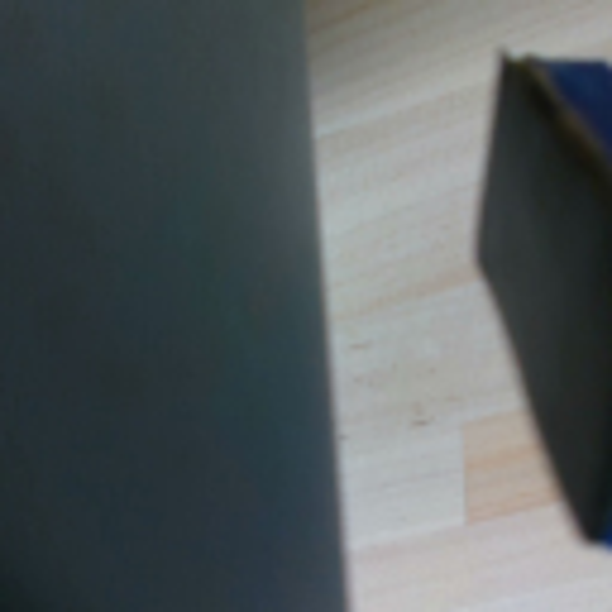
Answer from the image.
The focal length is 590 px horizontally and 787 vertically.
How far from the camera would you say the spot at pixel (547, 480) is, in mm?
Approximately 174 mm.
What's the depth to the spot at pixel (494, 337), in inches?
Approximately 5.8 in.
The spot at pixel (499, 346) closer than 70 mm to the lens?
No.
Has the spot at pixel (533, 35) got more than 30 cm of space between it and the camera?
No.
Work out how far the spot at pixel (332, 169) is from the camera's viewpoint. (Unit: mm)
Approximately 124 mm.
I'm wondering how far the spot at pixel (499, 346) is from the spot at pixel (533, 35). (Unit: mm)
Approximately 59 mm.
